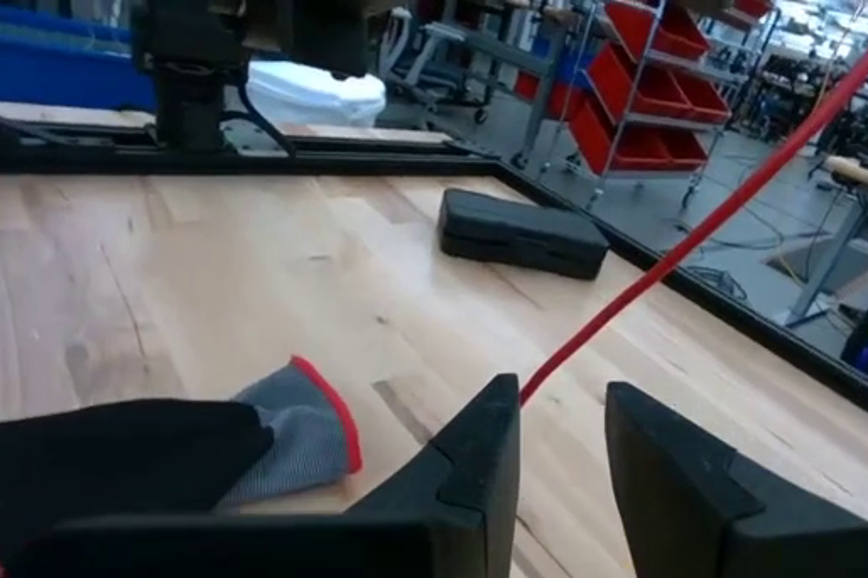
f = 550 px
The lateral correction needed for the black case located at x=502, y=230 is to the left.
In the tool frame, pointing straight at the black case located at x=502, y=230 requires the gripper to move down.
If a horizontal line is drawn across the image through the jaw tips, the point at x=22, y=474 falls below it.
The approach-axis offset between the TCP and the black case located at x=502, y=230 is 39.7 centimetres.
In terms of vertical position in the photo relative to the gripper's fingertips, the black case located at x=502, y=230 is further up.
